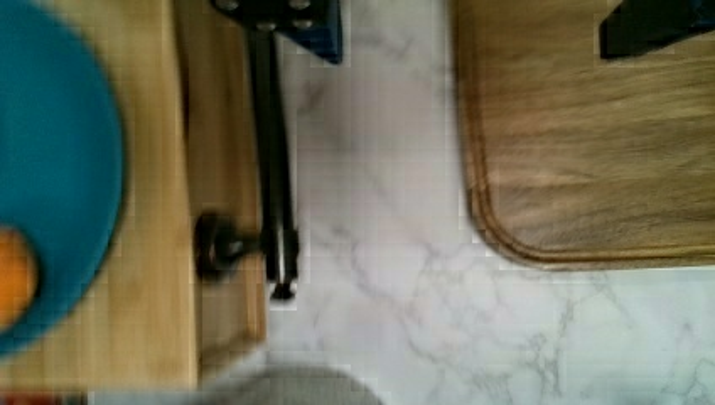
Tell me how far it is between the spot at (523, 306) and the tray at (591, 144). A rough figure will do.
=> As the crow flies, the spot at (523, 306) to the tray at (591, 144) is 13cm.
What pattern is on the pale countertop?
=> Grey marble-like veins
the depth at the plate at (51, 169)? A rough figure will do.
=> The distance between the lens and the plate at (51, 169) is 32cm.
Depth of the spot at (324, 319) from the viewer? A rough figure will do.
=> The z-distance from the camera to the spot at (324, 319) is 42cm.
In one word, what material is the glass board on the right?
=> Wood
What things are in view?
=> A blue plate with an orange item on it, a wooden box-like piece with a black bar handle, a wooden board, a pale countertop, a grey rounded object and dark gripper parts.
